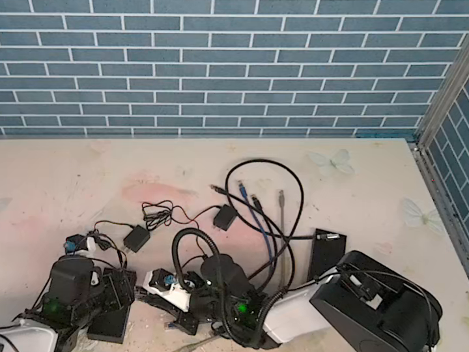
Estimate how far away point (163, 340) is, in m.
0.900
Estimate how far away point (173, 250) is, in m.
0.760
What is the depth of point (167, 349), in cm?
89.0
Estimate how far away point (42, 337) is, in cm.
63.8
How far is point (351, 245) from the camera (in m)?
1.041
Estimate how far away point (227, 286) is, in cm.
75.4
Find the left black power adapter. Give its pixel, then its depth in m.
(139, 237), 1.030 m
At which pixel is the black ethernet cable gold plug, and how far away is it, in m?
(227, 193), 1.116 m
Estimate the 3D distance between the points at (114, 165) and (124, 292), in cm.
40.8
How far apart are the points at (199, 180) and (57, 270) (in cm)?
50.6
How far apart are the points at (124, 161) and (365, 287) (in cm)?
71.7
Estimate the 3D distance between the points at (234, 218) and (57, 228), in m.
0.394
